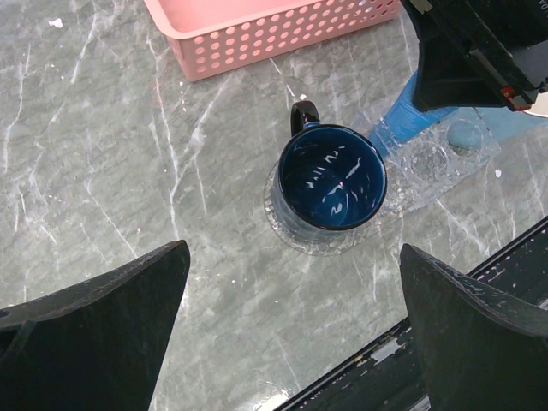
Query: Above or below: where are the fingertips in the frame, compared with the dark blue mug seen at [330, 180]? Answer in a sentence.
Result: In the frame, the fingertips are below the dark blue mug seen at [330, 180].
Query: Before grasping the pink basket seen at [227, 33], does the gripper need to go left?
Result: Yes.
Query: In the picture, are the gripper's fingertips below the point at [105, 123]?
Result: Yes.
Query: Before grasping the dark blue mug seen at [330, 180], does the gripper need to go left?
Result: No.
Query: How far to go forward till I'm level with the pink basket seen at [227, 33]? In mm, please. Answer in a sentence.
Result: Counting only the direction the gripper points, the pink basket seen at [227, 33] is ahead of the jaw tips by 242mm.
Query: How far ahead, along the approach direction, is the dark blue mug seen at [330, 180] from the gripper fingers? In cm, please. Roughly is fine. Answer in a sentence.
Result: The along-axis distance from the fingertips to the dark blue mug seen at [330, 180] works out to 17cm.
